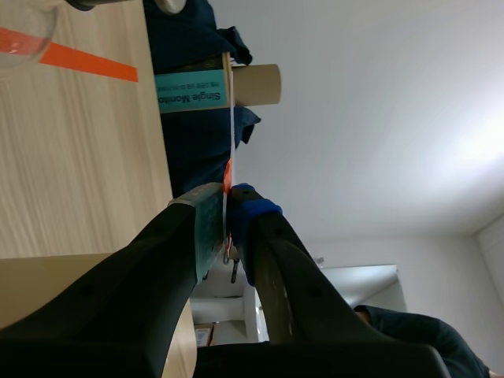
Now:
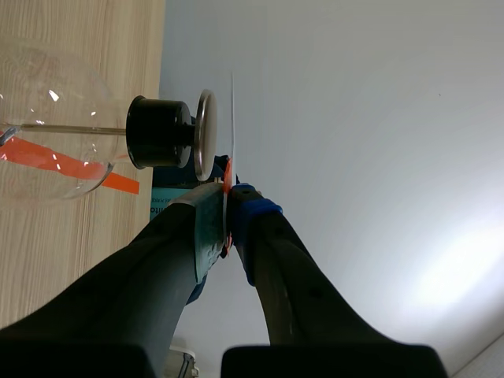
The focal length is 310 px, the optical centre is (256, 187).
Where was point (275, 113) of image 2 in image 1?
out of view
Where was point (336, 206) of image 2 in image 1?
[365, 75]
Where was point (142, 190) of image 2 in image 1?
[143, 78]
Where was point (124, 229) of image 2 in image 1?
[130, 122]
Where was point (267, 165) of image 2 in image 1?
[283, 36]
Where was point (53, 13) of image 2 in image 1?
out of view
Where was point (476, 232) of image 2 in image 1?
out of view
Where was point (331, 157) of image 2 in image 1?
[358, 15]
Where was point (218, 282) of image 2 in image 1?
[247, 169]
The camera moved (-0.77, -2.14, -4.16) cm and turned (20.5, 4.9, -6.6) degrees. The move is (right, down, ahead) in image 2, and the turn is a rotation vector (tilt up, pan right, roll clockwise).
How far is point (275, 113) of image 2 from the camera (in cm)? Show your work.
Match in image 1: out of view, so can't triangulate
Estimated depth: about 101.3 cm
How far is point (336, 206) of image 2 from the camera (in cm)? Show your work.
Match in image 1: (365, 75)
Lens distortion: small
With the camera's turn undone = (365, 75) rotated by (-20.5, -4.9, 6.6) degrees = (336, 202)
Disparity in y = 202 - 206 = -4 px, too small to triangulate
Estimated depth: about 123.1 cm
